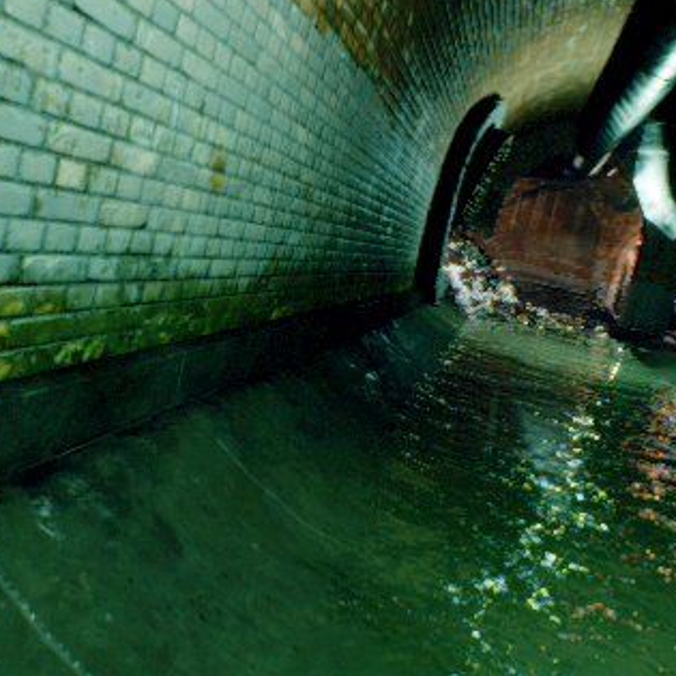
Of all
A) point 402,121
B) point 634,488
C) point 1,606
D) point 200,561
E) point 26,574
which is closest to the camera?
point 1,606

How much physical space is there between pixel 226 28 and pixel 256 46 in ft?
1.01

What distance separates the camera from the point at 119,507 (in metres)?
2.00

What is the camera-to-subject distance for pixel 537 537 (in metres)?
3.75

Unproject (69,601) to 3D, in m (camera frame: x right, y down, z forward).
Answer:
(-0.64, 0.62, 1.62)

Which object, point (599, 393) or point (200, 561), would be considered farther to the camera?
point (599, 393)

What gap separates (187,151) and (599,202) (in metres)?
28.9

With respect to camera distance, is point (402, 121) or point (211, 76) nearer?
point (211, 76)

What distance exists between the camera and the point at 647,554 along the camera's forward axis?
12.9ft

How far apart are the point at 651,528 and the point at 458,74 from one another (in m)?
5.37

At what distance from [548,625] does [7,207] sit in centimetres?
251

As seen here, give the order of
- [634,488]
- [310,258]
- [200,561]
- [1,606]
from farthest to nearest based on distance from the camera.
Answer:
[634,488]
[310,258]
[200,561]
[1,606]

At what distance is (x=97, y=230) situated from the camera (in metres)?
2.08

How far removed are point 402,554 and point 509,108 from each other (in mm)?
11067

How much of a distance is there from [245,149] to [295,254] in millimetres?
1214

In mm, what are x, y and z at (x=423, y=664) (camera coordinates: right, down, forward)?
(244, 959, 2128)

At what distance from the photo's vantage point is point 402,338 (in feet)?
23.8

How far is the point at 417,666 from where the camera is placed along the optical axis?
2107 millimetres

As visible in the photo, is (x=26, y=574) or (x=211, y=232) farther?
(x=211, y=232)

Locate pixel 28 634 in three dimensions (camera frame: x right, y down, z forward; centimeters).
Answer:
(-68, 64, 148)

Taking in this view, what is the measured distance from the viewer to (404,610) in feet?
7.83

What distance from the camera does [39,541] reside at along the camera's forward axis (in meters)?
1.68

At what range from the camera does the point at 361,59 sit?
431 cm
